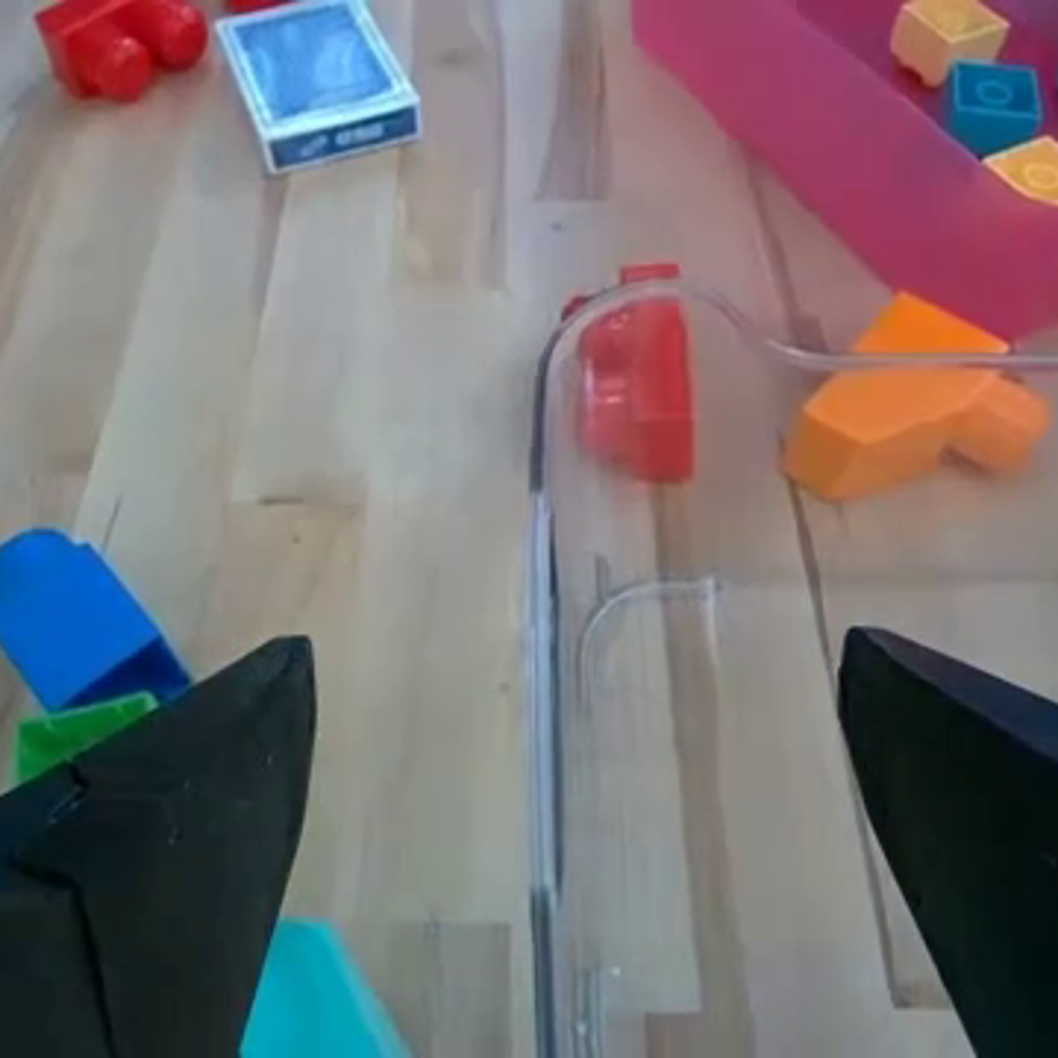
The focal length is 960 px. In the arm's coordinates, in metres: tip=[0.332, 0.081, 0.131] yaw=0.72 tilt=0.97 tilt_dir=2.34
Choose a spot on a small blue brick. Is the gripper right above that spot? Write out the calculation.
Small blue brick: at (994, 101)
Spot straight below the gripper: (597, 950)
Error right in the picture ≈ 0.170 m
Error up in the picture ≈ 0.300 m
Picture right, in the arm's axes = (cos(yaw), sin(yaw)) = (cos(0.72), sin(0.72)) = (0.752, 0.659)
Picture up, in the arm's axes = (-sin(yaw), cos(yaw)) = (-0.659, 0.752)
Move = error right × picture right + error up × picture up = 0.170 × (0.752, 0.659) + 0.300 × (-0.659, 0.752) = (-0.070, 0.338) m
New position = tip + move = (0.332, 0.081) + (-0.070, 0.338) = (0.262, 0.419) m
Length of the move = √((-0.070)² + 0.338²) = 0.345 m
Lined up (within 0.02 m)? 0.345 ≥ 0.02, so no
